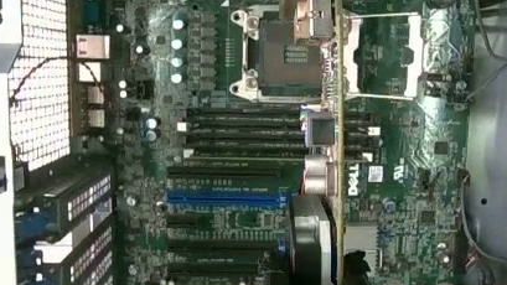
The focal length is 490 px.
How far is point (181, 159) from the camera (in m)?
0.390
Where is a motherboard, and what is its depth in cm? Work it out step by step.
Position in the image: (212, 83)
Endpoints: (83, 123), (466, 132)
Span in pixels = √((466 − 83)² + (132 − 123)²) = 383 px
Actual span ≈ 30.3 cm
Distance = focal length × actual span ÷ span in pixels = 490 × 30.3 ÷ 383 = 38.8 cm
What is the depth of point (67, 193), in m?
0.296
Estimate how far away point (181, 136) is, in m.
0.369
